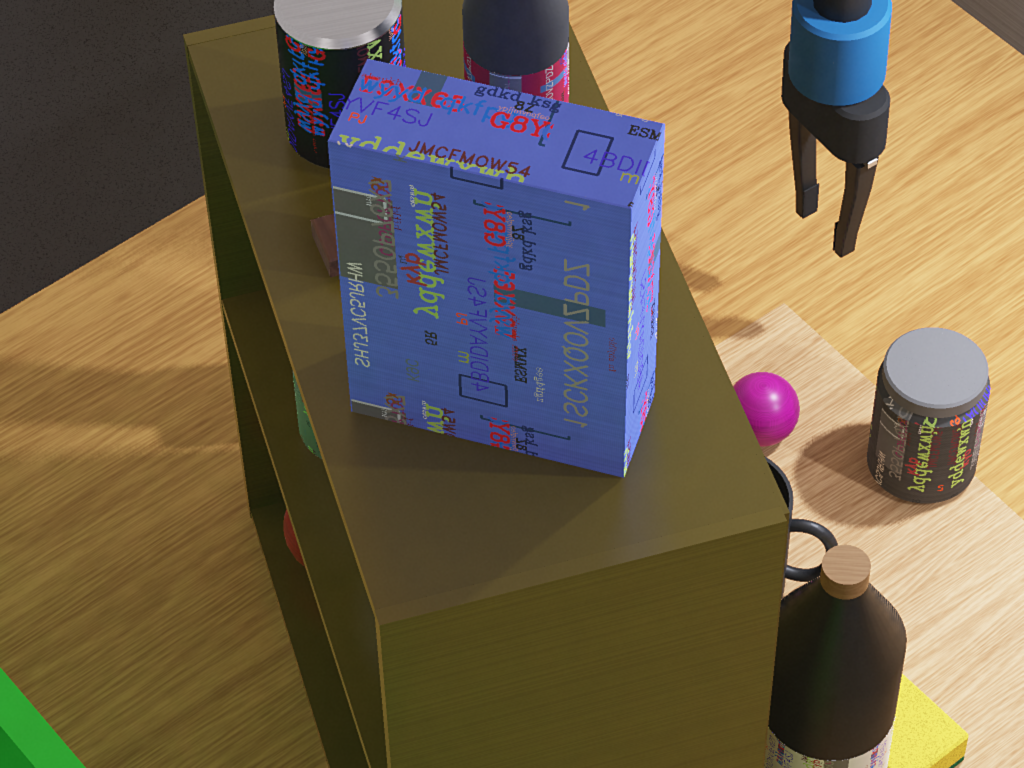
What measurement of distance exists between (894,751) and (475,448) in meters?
0.548

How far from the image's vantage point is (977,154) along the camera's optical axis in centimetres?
247.0

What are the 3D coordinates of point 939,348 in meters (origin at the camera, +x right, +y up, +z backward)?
(0.312, 0.026, -2.187)

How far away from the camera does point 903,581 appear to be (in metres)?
2.202

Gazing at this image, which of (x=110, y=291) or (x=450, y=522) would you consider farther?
(x=110, y=291)

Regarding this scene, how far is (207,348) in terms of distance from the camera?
2.350 meters

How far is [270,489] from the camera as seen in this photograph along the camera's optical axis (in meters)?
2.226

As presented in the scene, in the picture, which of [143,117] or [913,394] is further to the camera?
[143,117]

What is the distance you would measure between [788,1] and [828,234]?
27.0cm

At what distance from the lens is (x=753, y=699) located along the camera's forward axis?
1758 millimetres

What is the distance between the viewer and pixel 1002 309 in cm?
236.5

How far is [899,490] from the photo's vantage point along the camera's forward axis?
2.235 metres

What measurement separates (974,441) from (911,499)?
0.229 feet

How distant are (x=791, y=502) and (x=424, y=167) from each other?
2.291 feet

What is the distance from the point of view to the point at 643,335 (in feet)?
5.237

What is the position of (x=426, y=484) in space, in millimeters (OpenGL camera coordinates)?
(-47, -55, -1644)

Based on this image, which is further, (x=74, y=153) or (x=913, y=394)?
(x=74, y=153)
